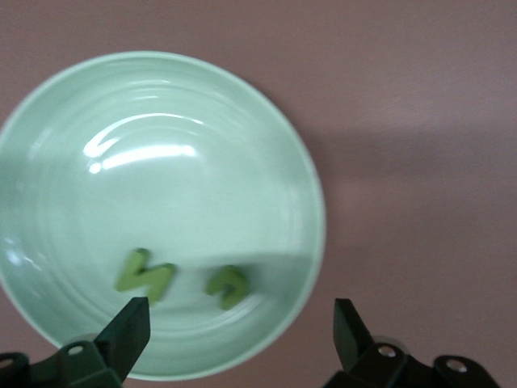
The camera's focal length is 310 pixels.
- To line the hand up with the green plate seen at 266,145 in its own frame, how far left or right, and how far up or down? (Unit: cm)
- 1.4 cm right / 9.1 cm up.
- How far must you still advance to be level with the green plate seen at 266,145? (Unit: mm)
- Around 35 mm.
